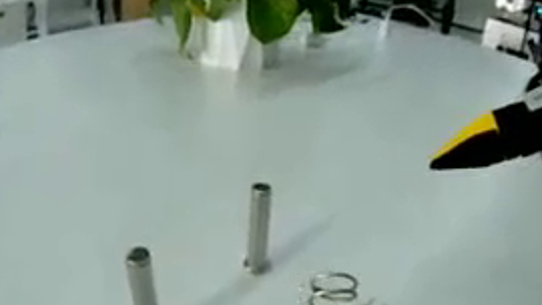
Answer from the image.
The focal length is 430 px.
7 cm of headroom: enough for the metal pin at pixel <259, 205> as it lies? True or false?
true
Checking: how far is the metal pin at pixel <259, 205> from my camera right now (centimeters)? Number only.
23.9
